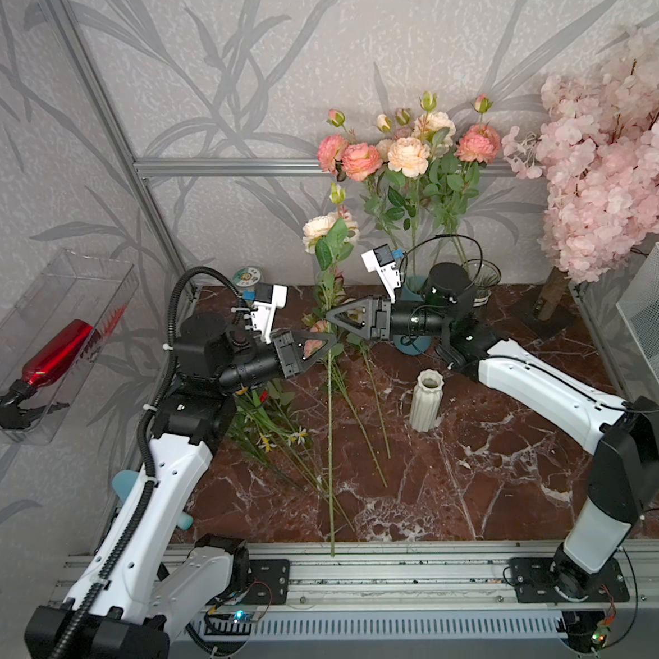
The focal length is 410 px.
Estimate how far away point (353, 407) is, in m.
0.965
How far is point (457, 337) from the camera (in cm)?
62.0
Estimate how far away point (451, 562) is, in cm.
78.2
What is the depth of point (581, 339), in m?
1.121
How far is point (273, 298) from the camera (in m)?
0.613
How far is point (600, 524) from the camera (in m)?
0.555
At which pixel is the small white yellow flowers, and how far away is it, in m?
(262, 443), 0.853 m
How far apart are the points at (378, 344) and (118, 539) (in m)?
0.758
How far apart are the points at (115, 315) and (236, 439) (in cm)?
35.5
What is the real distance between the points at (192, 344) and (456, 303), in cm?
35.0
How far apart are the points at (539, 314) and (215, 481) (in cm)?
90.8
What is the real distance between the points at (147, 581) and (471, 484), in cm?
63.5
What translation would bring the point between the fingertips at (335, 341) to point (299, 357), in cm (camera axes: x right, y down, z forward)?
-5.2, 2.4, -3.3
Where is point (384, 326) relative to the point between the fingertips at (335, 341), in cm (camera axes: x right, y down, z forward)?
7.5, -2.2, -2.8
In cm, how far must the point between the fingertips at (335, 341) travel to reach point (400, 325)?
10.4
